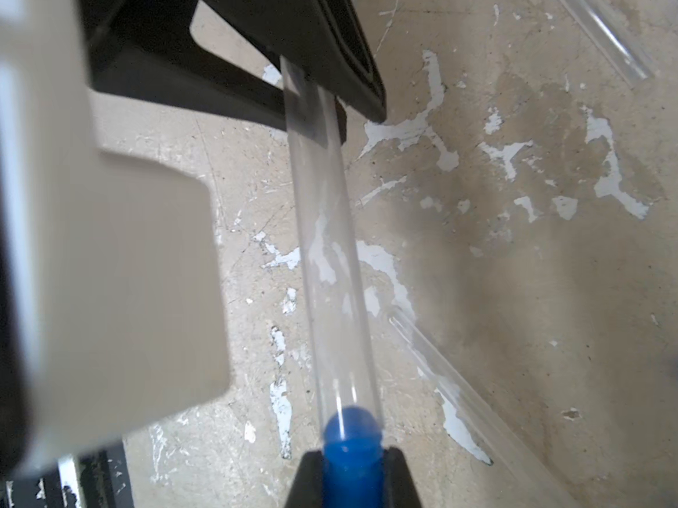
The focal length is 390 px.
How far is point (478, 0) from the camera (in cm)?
24.3
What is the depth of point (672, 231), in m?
0.230
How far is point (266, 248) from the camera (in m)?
0.231
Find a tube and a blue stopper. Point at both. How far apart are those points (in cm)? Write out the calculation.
Tube: pixel (621, 49), depth ≈ 23.9 cm
Blue stopper: pixel (354, 452), depth ≈ 8.5 cm
Offset across the image ≈ 22.9 cm
Depth offset = 23.9 - 8.5 = 15.4 cm
Straight-line distance = √(offset across the image² + depth offset²) = √(22.9² + 15.4²) = 27.6 cm
